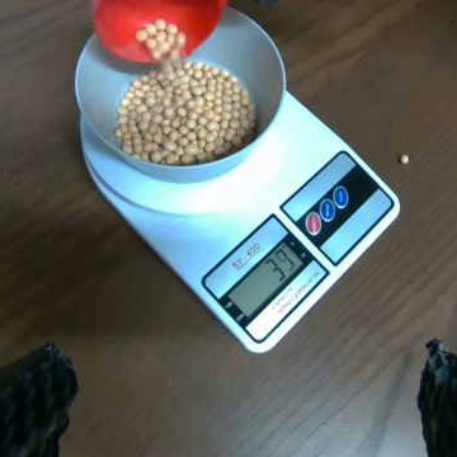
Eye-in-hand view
end effector move to the scale seen at <311, 133> (L/R, U/D, F/B) (inches; count left and up and forward as positive) = -1.8, 0.1, 9.1
the grey display seen at <264, 276> range from camera (inches) = 10.6
